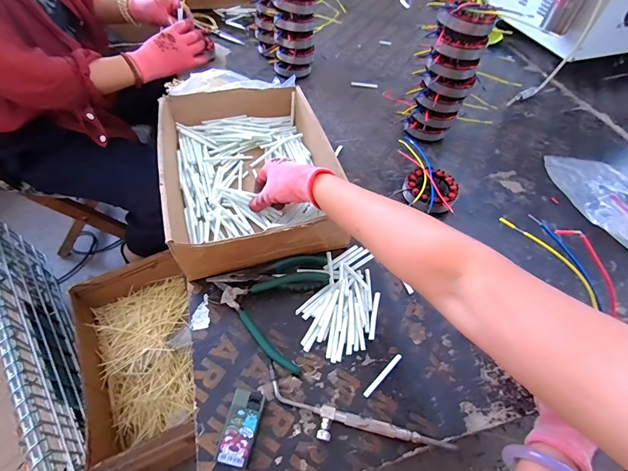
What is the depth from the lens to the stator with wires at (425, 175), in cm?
58.2
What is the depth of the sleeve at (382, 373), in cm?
38.8
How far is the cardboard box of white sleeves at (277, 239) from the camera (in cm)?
51.9
